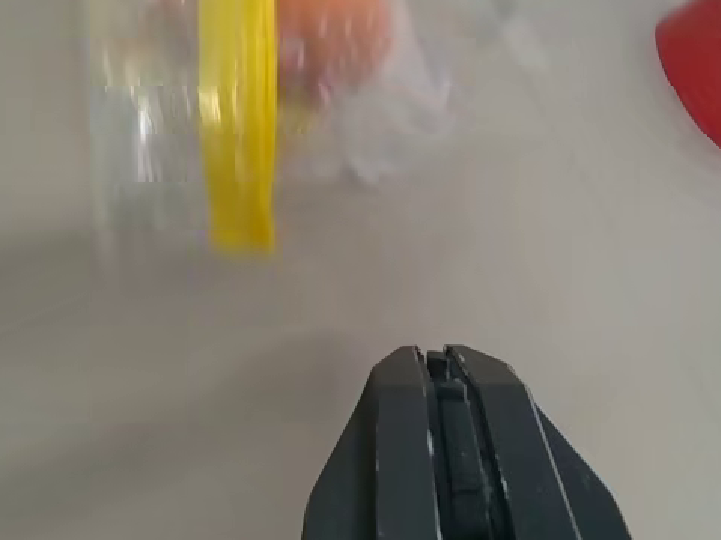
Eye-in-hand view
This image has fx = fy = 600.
The depth of the spot at (100, 176) is 0.133 metres.
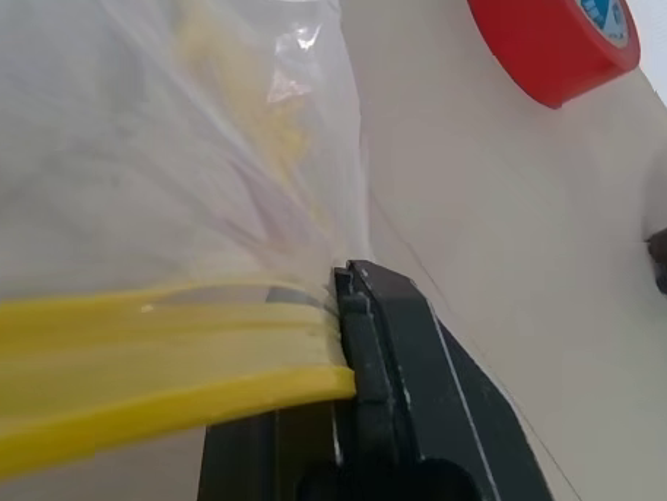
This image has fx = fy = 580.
The depth of the spot at (477, 386) is 0.068 metres.
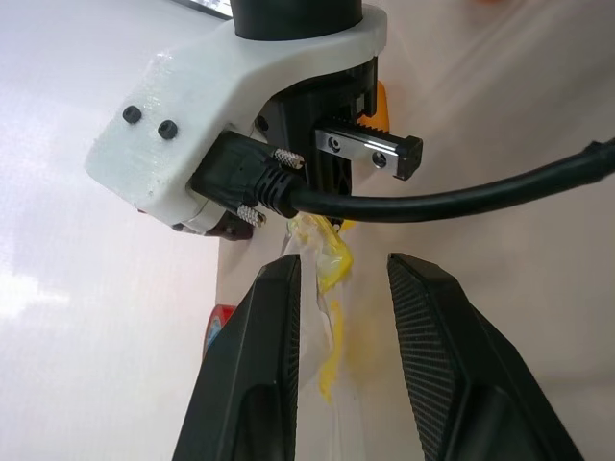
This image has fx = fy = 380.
The depth of the spot at (341, 62) is 0.118 metres.
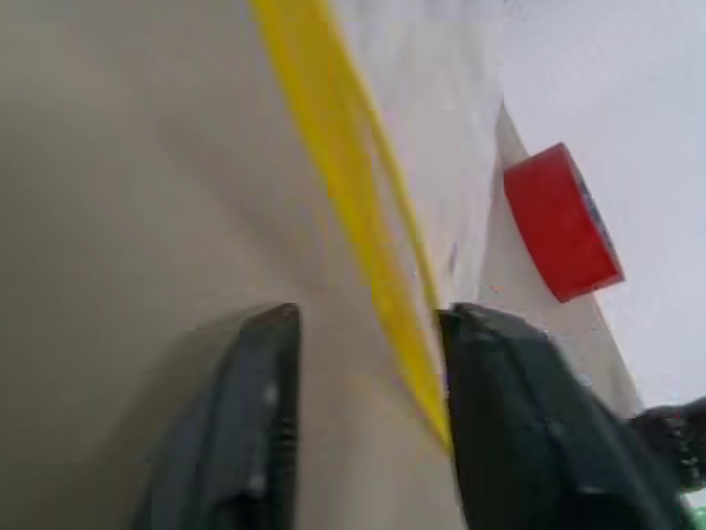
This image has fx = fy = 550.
The depth of the spot at (41, 70) is 0.078 metres.
